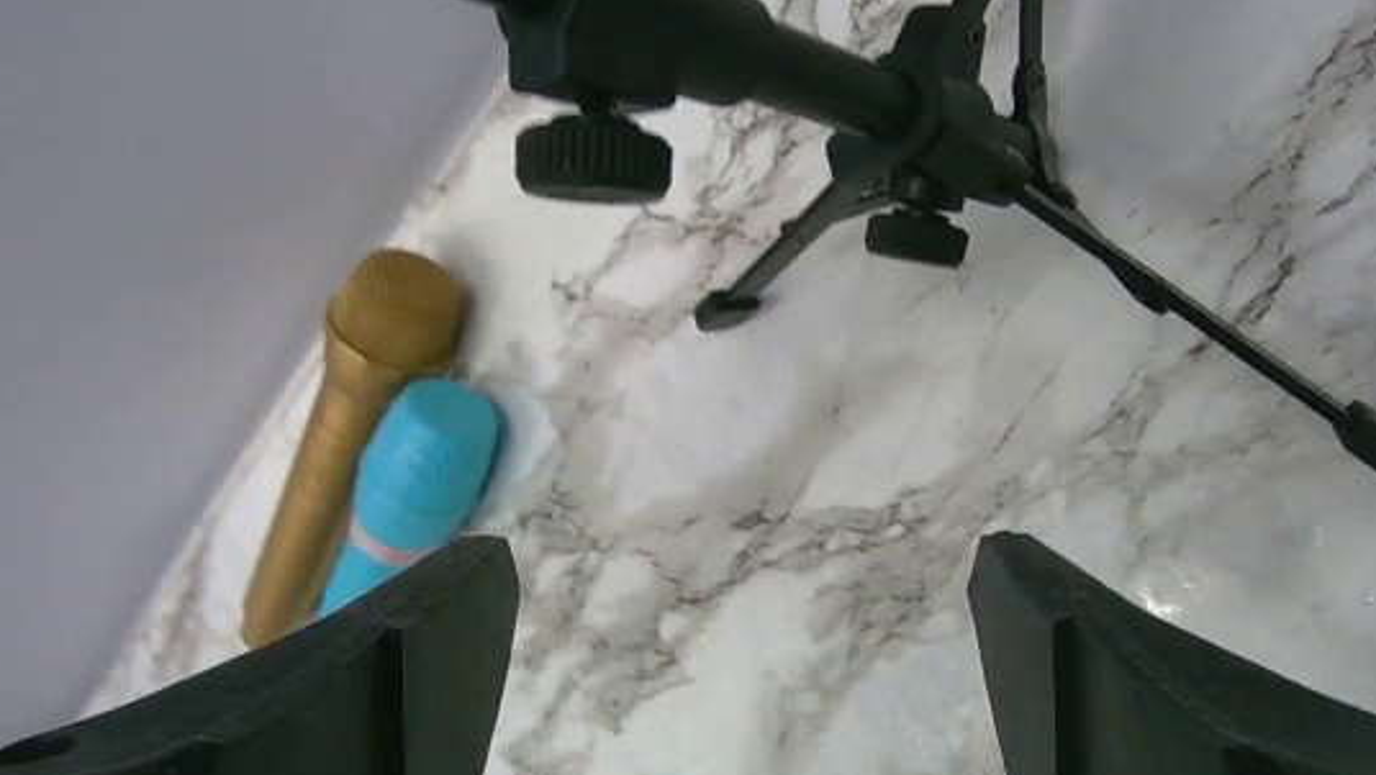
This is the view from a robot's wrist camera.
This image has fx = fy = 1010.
Question: Tell me if the small knob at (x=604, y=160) is up or down from the blue microphone at (x=427, y=468) in this photo.
Answer: up

Question: Would getting the blue microphone at (x=427, y=468) to the small knob involve moving it closer to the camera or farther from the camera?
Answer: closer

Question: Does the small knob lie farther from the camera than the gold microphone at (x=399, y=309), or closer to it?
Answer: closer

Question: The blue microphone at (x=427, y=468) doesn't move. Which direction in the frame, up or down, does the gold microphone at (x=399, y=309) have to travel to reach it?
Answer: down

Question: which way would the gold microphone at (x=399, y=309) have to go, left or right, to be in the middle of the frame horizontally?
Answer: right

